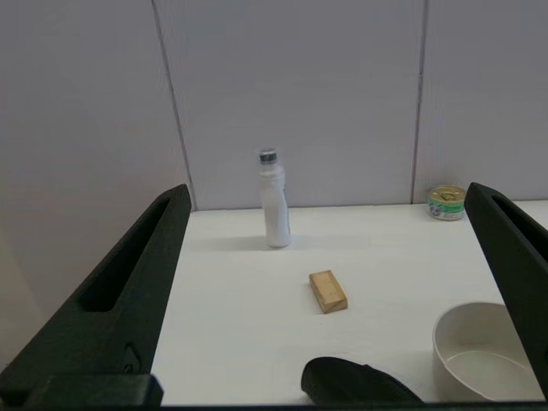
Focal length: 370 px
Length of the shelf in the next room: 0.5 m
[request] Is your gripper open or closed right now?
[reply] It is open
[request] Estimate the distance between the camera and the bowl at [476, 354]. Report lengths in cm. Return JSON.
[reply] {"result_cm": 34.1}
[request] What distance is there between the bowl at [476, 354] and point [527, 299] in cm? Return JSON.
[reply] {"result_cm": 31.6}
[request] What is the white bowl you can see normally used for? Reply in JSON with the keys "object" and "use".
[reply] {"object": "white bowl", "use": "holding food"}
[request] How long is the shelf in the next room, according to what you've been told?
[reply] The shelf in the next room is 0.5 m long.
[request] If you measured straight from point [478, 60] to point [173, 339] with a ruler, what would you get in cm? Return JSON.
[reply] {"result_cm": 57.2}
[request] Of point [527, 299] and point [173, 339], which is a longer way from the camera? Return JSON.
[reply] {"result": "point [173, 339]"}
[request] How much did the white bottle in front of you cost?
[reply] I can't tell what the white bottle cost from a photo.
